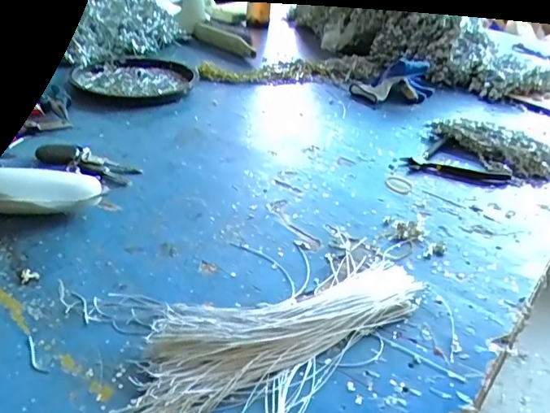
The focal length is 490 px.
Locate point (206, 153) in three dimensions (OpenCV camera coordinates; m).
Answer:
(-0.095, -0.074, 0.679)

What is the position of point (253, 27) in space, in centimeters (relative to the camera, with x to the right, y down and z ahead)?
(-6.6, -55.1, 150.4)

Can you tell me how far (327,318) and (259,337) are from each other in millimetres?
61

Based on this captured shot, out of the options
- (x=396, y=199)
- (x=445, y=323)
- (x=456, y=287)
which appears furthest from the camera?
(x=396, y=199)

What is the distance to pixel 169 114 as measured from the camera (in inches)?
31.21

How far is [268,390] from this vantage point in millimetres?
357

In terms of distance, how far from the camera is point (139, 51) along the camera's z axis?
1082mm

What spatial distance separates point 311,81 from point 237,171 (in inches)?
17.91

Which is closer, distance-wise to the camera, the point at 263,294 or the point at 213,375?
the point at 213,375

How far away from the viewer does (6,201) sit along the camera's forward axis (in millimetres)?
493

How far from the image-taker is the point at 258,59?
1.13 m

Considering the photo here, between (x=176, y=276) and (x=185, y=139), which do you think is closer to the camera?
(x=176, y=276)

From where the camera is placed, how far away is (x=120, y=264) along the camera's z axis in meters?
0.46

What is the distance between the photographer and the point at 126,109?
789 millimetres

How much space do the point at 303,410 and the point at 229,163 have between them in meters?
0.38

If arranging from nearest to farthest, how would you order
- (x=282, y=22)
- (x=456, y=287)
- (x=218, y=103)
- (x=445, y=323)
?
(x=445, y=323) → (x=456, y=287) → (x=218, y=103) → (x=282, y=22)

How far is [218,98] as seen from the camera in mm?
878

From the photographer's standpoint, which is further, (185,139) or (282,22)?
(282,22)

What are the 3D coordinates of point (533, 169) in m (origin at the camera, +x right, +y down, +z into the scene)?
(0.375, -0.054, 0.710)

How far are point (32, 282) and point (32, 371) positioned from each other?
4.01 inches

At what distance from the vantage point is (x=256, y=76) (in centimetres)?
101.4

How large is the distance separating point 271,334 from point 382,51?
40.32 inches

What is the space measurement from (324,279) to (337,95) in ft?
1.88
